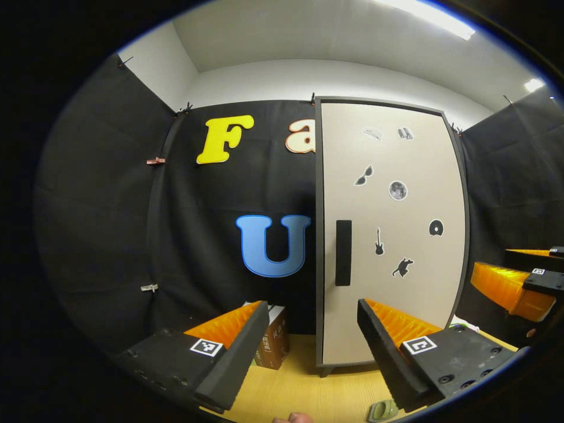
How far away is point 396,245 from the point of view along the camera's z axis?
1.067ft

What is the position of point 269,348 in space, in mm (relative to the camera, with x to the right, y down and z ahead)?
(-60, 473, 430)

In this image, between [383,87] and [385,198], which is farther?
[383,87]

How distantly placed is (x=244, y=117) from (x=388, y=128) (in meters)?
0.80

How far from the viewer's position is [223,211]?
0.84 meters

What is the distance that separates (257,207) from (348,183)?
0.53 meters

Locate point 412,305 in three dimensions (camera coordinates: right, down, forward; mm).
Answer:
(287, 246, 298)

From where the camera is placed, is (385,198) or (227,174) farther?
(227,174)

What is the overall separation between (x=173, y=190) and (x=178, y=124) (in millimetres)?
476

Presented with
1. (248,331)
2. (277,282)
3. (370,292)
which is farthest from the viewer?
(277,282)

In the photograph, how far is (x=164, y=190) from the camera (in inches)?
32.95

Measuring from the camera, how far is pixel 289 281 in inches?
30.71

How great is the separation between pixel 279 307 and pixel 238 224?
0.43m

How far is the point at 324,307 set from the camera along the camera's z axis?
0.36 m

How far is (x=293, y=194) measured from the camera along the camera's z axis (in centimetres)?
82.3

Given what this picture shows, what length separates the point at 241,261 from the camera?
2.626 feet

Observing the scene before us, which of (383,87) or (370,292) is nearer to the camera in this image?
(370,292)

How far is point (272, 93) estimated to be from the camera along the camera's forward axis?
0.93 meters

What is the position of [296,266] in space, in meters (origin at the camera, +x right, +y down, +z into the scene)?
(0.058, 0.272, 0.785)

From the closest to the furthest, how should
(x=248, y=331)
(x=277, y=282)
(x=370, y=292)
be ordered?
(x=248, y=331)
(x=370, y=292)
(x=277, y=282)

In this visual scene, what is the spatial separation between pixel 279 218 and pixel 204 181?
42.9 cm

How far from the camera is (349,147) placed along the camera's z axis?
37.3cm

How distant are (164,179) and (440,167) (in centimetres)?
112.8
